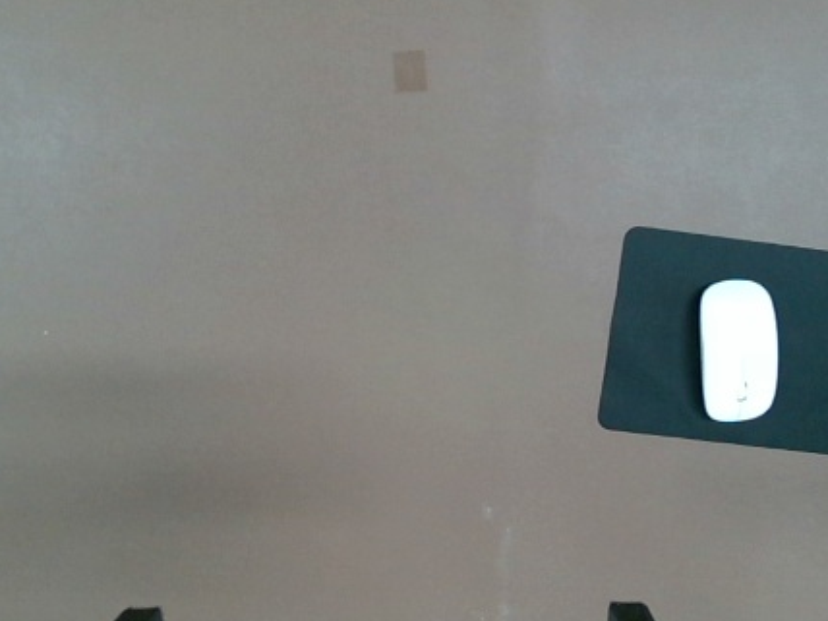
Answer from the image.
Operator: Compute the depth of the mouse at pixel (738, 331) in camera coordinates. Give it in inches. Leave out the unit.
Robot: 22.6
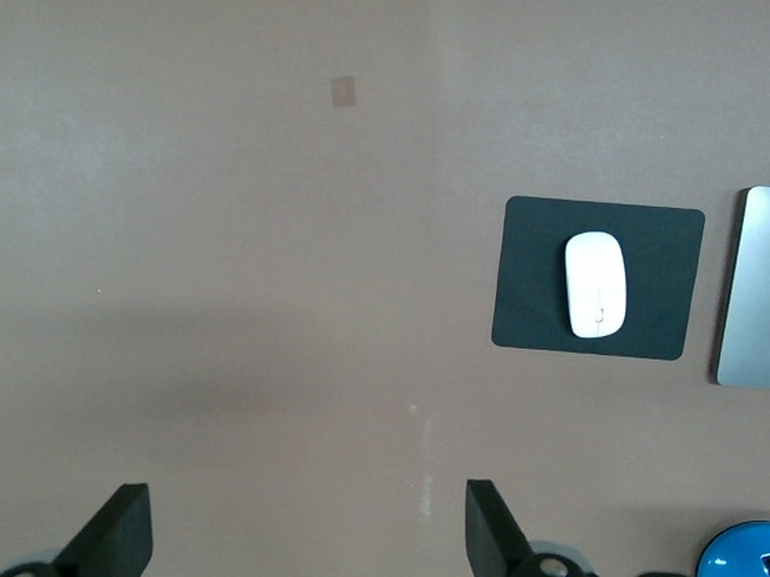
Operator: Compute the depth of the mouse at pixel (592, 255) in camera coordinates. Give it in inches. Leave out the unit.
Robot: 21.5
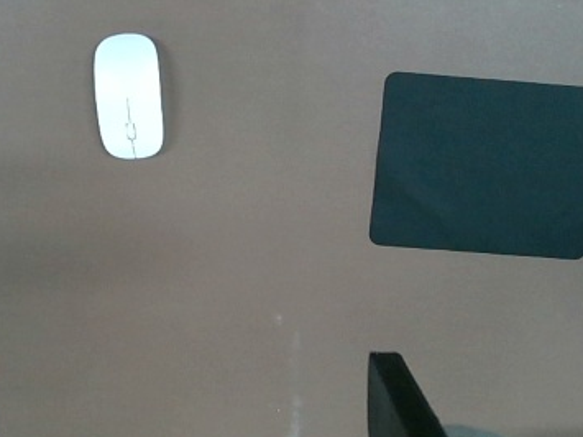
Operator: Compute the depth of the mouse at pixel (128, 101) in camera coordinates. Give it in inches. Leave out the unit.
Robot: 22.6
